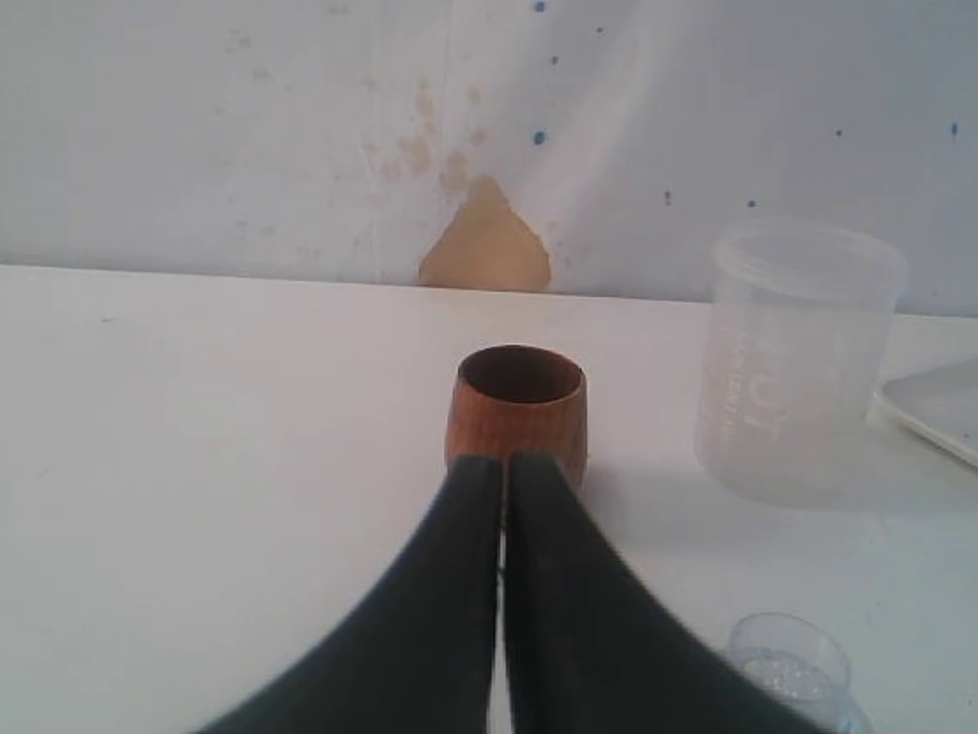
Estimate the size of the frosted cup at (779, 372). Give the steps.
Physical span ≈ 16.4 cm
Opposite edges: (747, 493), (819, 225)
Span in the image = √((819 − 747)² + (493 − 225)²) = 278 px
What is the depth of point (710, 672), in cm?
6.8
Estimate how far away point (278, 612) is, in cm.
38.4
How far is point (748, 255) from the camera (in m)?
0.48
